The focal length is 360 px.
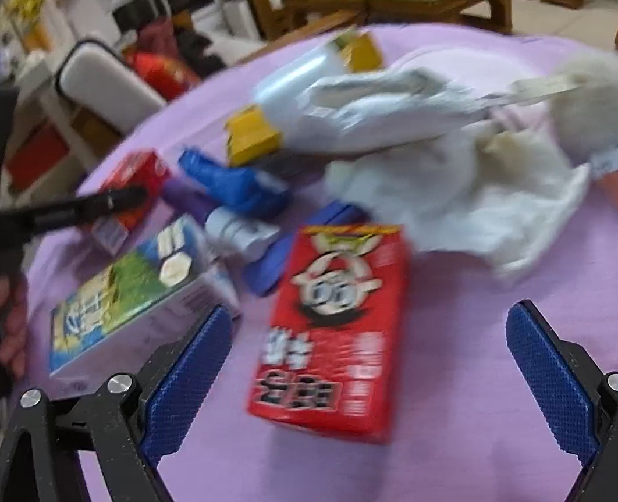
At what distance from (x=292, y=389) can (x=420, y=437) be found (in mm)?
53

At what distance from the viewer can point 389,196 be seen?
16.2cm

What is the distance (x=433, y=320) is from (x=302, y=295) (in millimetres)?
59

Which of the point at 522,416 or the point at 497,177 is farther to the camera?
the point at 497,177

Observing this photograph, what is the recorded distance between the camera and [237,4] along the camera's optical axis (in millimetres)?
2641

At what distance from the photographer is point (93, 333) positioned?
0.531 feet

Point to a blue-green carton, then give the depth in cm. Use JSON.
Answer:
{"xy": [131, 307], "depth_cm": 16.0}

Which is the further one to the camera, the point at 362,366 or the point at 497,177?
the point at 497,177

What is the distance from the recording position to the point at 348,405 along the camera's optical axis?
0.111 metres

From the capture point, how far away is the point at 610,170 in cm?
14.2

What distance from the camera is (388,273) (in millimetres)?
134

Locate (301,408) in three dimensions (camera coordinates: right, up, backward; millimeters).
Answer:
(-4, -54, -115)

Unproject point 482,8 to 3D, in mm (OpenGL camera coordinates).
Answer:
(1114, 1623, -1810)

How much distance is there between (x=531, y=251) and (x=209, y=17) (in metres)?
3.880

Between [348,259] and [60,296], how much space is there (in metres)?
0.251

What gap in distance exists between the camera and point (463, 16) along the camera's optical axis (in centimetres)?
176.3

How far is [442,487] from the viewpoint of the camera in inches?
4.20

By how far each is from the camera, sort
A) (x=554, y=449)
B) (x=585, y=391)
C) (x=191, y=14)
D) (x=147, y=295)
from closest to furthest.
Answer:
(x=585, y=391) → (x=554, y=449) → (x=147, y=295) → (x=191, y=14)
